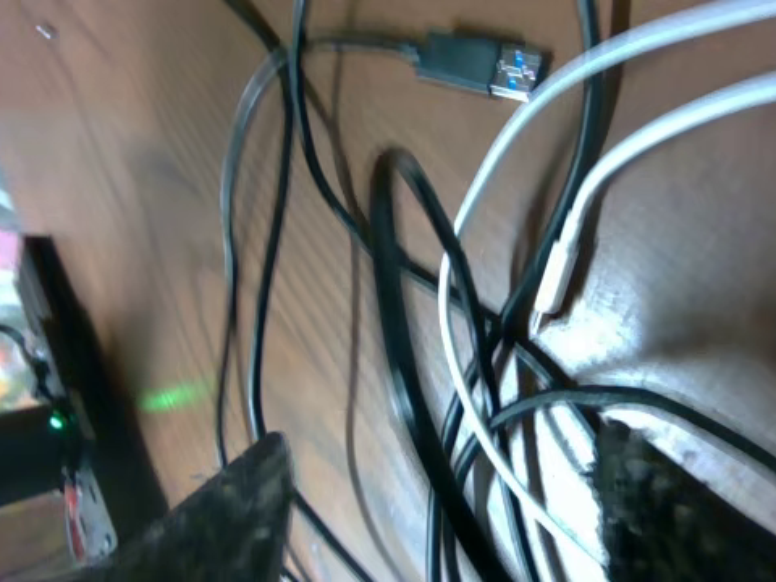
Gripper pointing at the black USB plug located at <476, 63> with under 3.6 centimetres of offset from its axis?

No.

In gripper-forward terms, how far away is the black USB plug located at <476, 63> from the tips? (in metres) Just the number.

0.092

